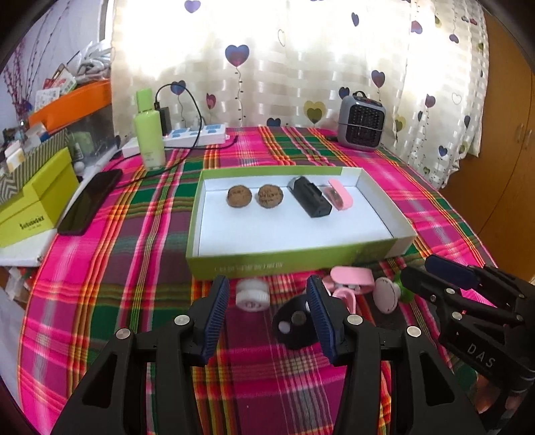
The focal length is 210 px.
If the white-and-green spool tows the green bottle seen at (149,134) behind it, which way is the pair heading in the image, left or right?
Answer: Right.
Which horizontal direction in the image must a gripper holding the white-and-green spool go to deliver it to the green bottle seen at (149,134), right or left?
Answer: Left.
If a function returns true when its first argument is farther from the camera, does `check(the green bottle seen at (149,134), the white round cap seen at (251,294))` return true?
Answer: Yes.
